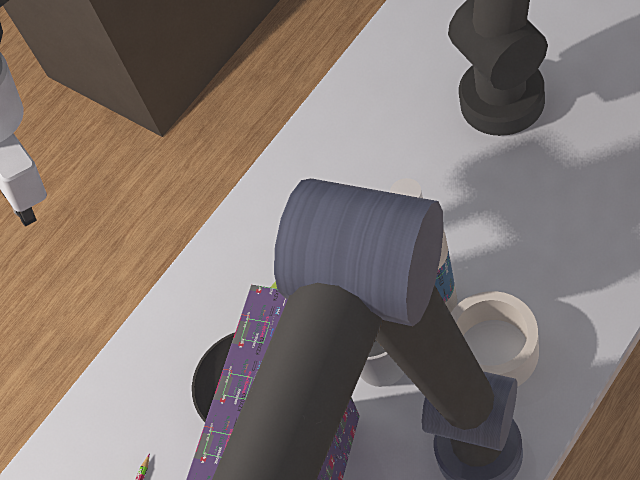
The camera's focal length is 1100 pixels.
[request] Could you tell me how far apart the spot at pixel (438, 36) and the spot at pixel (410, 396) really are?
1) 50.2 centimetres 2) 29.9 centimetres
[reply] 1
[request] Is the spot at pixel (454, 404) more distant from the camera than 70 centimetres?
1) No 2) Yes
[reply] 2
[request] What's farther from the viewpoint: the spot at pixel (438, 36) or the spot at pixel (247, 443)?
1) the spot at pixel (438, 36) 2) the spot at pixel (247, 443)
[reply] 1
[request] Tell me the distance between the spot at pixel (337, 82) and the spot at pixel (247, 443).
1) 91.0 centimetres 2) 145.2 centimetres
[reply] 1
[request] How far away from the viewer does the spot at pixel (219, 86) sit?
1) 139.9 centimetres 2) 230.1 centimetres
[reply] 2
